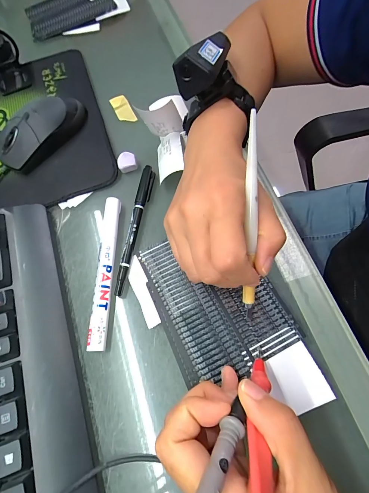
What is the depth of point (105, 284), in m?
0.246
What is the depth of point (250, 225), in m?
0.199
